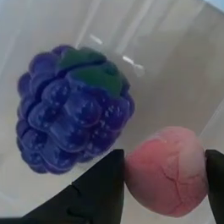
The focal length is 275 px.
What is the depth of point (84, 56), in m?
0.111
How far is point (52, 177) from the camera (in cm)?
15.8
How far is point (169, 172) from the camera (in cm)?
8.9
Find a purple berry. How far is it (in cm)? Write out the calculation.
Location: (73, 121)
Endpoints: (73, 166), (78, 49)
Size in the image = √((78 - 73)² + (166 - 49)²) = 117 px
Actual size ≈ 4.9 cm
Distance = focal length × actual size / size in the image = 275 × 4.9 / 117 = 11.5 cm
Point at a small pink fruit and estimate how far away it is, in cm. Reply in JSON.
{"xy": [167, 183], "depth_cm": 8.9}
